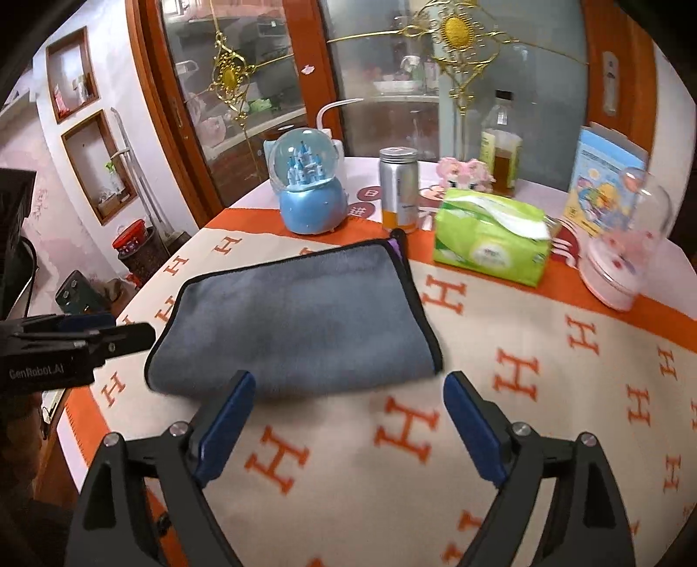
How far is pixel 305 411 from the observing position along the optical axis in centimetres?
21.2

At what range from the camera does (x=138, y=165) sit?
1.003m

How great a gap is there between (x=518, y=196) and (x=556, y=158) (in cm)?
21.3

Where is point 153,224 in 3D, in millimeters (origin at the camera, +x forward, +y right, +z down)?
(1180, -1121, -430)

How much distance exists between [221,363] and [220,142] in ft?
3.273

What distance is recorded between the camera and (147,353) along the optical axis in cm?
27.8

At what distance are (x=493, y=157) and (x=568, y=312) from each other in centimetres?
28.5

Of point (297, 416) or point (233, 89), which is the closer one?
point (297, 416)

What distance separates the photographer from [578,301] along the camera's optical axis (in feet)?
0.773

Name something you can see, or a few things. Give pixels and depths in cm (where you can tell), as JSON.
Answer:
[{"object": "bottle", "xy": [501, 146], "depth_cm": 33.7}, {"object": "pink domed box", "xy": [627, 257]}]

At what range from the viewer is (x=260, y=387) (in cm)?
21.4

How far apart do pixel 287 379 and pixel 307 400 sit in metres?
0.026

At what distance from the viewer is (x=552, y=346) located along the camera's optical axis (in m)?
0.209

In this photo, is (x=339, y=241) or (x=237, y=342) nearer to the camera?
(x=237, y=342)

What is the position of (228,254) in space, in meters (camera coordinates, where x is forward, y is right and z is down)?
(0.392, -0.195, -0.073)

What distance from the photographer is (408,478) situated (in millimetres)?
162

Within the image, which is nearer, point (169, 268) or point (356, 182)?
point (169, 268)

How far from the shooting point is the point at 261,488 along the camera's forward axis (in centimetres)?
16.7
